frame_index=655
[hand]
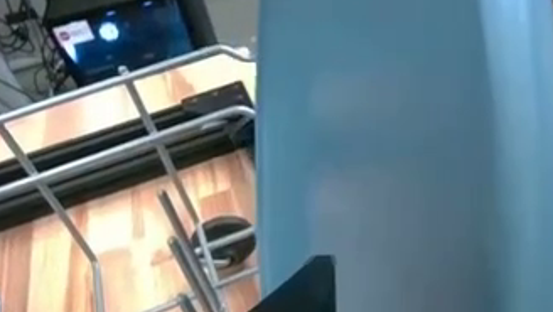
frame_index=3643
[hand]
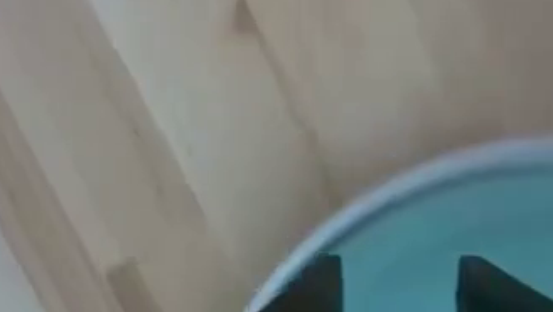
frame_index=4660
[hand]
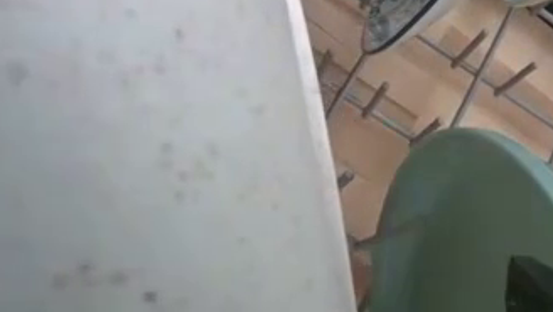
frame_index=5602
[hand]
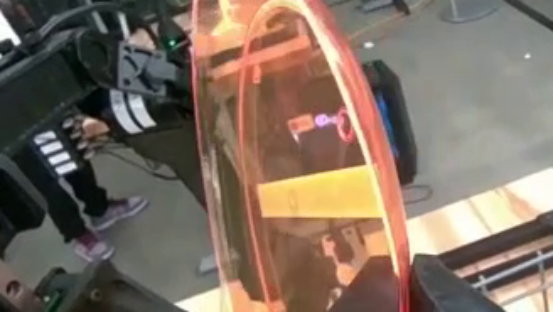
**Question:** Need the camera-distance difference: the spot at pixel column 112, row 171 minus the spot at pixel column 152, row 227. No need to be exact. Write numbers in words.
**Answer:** seventy-one centimetres

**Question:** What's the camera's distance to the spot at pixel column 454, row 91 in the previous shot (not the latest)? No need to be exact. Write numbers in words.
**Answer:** thirty-six centimetres

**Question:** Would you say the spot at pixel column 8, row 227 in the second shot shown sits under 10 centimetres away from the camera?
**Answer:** no

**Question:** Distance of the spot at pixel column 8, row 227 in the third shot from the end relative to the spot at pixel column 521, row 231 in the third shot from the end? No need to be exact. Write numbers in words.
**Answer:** seventeen centimetres

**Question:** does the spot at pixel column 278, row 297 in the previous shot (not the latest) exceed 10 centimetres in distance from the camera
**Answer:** no

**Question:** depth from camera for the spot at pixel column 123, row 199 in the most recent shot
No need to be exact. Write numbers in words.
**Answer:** two hundred ninety-four centimetres

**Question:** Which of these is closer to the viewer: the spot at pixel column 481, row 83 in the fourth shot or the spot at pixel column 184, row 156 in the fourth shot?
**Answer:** the spot at pixel column 184, row 156 in the fourth shot

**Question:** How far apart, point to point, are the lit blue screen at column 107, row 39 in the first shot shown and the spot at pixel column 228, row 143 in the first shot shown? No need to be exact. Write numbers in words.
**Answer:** one hundred sixty centimetres

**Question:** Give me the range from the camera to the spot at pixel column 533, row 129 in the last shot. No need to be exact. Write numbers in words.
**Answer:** two hundred thirty centimetres

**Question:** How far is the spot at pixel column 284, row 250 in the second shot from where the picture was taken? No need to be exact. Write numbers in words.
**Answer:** seventeen centimetres

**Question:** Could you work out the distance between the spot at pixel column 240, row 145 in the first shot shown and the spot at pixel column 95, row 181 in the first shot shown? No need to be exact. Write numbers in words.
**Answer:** twelve centimetres

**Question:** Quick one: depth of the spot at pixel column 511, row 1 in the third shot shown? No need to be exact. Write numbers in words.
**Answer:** thirty centimetres

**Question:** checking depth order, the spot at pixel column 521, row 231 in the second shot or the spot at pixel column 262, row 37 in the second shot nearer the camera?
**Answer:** the spot at pixel column 521, row 231 in the second shot

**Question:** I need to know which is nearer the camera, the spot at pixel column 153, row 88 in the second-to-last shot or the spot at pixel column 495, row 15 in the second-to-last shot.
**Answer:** the spot at pixel column 153, row 88 in the second-to-last shot

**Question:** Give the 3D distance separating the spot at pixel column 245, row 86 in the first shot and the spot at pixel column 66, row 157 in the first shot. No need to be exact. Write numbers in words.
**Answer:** seventeen centimetres

